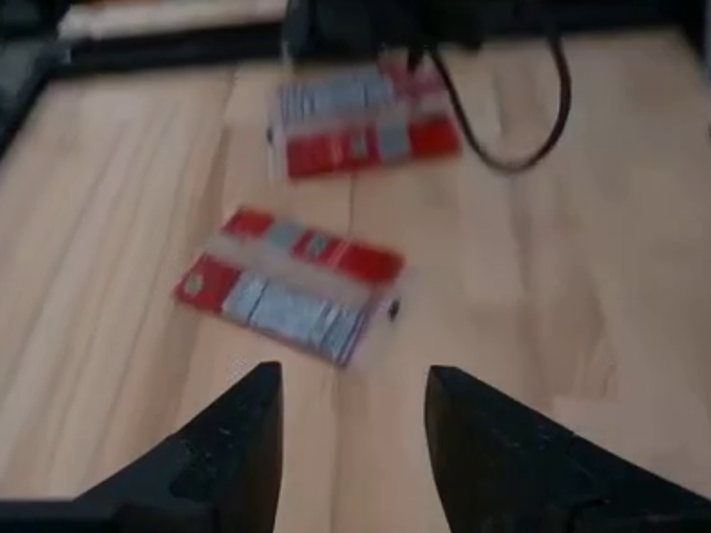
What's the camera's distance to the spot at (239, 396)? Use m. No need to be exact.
0.09

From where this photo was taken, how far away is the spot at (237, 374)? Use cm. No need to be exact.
41

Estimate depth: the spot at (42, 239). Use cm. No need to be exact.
52

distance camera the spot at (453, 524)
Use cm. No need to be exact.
9

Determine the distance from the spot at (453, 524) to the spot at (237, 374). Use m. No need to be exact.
0.34

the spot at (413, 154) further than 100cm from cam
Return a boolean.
False

